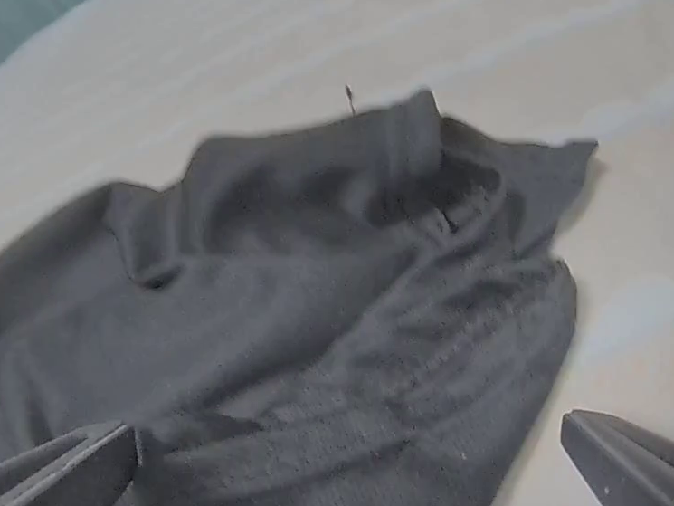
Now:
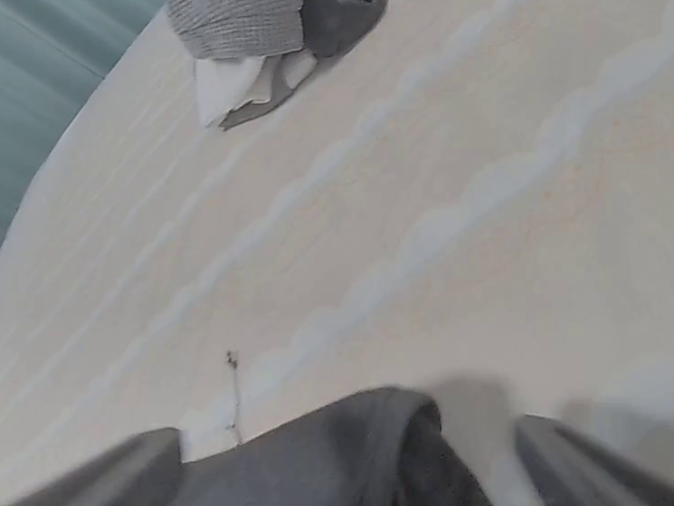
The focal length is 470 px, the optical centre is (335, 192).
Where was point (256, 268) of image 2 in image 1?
[377, 49]
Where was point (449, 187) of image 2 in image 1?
[551, 15]
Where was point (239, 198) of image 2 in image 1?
[355, 18]
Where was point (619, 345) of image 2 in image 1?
[660, 73]
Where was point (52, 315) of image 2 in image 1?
[76, 111]
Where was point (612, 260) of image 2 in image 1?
[655, 45]
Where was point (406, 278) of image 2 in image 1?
[519, 48]
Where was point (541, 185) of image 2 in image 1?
[613, 18]
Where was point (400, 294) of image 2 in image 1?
[514, 55]
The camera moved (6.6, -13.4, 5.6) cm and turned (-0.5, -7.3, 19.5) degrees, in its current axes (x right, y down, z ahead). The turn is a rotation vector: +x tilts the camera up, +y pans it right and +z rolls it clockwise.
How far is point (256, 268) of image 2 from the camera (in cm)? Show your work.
Match in image 1: (377, 49)
Lens distortion: small
Without the rotation = (377, 49) rotated by (0.5, 7.3, -19.5) degrees = (385, 27)
Shift in y = 27 - 268 = -241 px
Pixels from centre = 27 - 192 = -165 px
Depth = (focal length · move down - pixels from centre · move ahead) / shift = (470 · (-13.4) - (-165) · 5.6) / (-241) = (-6298 - (-924)) / (-241) = -5374 / (-241) = 22.3 cm
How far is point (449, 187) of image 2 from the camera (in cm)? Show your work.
Match in image 1: (551, 15)
Lens distortion: too large to triangulate
Depth by eye ≈ 15.9 cm
